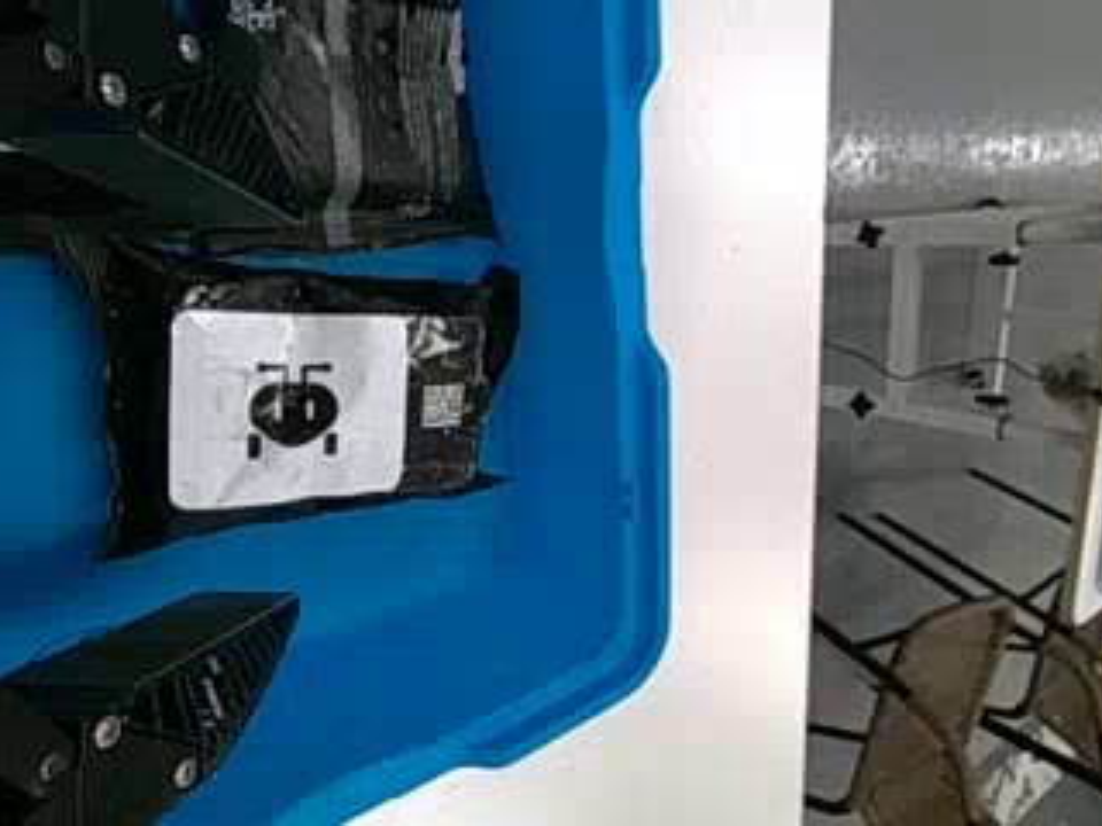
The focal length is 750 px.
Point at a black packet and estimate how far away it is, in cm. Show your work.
Location: (301, 383)
Endpoints: (108, 397), (490, 397)
Apparent size = 490 - 108 = 382 px
True size ≈ 11.2 cm
Depth = focal length * true size / apparent size = 750 * 11.2 / 382 = 22.0 cm
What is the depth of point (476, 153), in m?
0.248
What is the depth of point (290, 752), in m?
0.222
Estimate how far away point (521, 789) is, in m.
0.349
